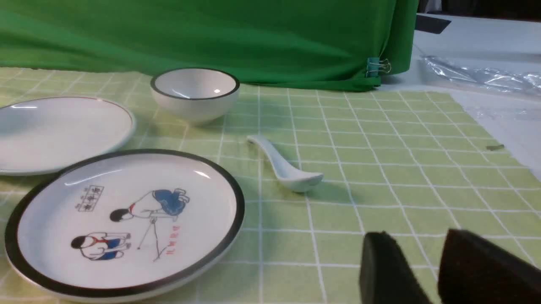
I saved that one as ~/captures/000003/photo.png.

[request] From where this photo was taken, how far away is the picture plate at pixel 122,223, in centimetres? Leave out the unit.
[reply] 33.4
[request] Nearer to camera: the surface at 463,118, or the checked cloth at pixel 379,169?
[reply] checked cloth at pixel 379,169
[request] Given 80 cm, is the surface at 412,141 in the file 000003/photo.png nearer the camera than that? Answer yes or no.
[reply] yes
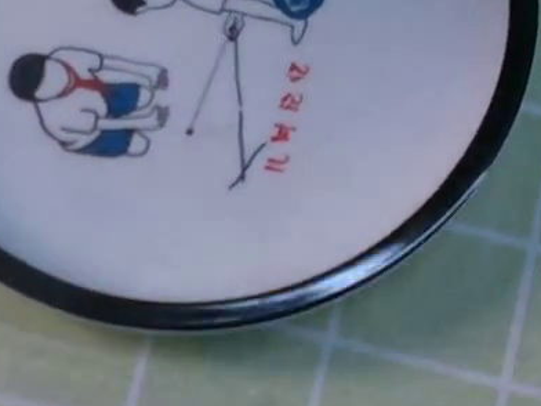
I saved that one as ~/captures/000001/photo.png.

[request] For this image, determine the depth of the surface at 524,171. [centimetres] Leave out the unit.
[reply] 35.9
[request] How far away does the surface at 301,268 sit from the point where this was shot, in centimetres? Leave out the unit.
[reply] 33.2
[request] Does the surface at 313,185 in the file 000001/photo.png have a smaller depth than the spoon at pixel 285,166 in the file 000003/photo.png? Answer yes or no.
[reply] yes
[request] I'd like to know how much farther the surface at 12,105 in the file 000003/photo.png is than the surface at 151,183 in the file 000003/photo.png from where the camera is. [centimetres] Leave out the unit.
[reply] 9.2
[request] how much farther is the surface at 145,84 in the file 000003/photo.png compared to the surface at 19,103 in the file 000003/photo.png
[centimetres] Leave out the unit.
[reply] 11.6
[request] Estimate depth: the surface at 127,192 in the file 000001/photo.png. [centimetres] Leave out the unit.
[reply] 34.6
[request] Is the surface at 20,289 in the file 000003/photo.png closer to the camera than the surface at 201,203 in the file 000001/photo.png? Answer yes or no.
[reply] yes
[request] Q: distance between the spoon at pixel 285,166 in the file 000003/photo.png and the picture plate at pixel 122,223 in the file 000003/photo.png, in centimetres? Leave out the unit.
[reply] 17.0
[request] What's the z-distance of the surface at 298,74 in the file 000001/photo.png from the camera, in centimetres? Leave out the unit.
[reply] 35.9
